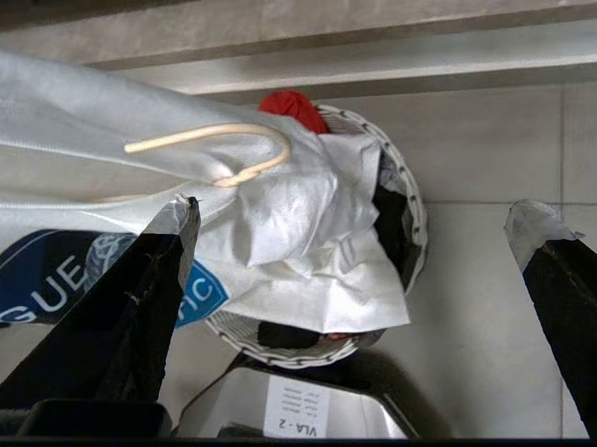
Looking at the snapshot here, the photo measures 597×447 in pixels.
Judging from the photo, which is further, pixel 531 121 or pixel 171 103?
pixel 531 121

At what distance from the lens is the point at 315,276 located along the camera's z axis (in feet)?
1.47

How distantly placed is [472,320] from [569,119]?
0.41 m

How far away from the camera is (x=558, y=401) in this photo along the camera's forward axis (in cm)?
67.0

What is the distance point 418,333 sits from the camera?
0.79m

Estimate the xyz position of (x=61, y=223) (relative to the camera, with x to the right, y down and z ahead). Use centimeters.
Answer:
(-11.8, 0.0, 20.9)

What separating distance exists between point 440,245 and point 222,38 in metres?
0.56

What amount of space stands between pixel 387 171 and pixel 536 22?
304 millimetres

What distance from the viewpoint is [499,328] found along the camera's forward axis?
725 mm

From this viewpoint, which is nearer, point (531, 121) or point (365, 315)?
point (365, 315)

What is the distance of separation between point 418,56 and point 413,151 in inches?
7.42

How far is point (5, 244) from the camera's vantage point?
20.5 cm

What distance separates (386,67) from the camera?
75.9cm

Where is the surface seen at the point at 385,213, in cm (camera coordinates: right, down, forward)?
(11.7, -1.4, 53.0)

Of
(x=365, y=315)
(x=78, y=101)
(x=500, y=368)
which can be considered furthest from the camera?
(x=500, y=368)

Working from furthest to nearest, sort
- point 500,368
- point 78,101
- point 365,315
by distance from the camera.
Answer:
point 500,368 > point 365,315 > point 78,101

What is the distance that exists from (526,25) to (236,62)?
52.2cm

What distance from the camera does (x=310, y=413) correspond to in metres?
0.62

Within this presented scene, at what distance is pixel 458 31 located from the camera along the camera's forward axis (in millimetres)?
589

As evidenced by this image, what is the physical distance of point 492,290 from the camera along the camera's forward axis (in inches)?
29.00

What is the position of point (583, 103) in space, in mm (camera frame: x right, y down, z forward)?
(515, -216, 694)
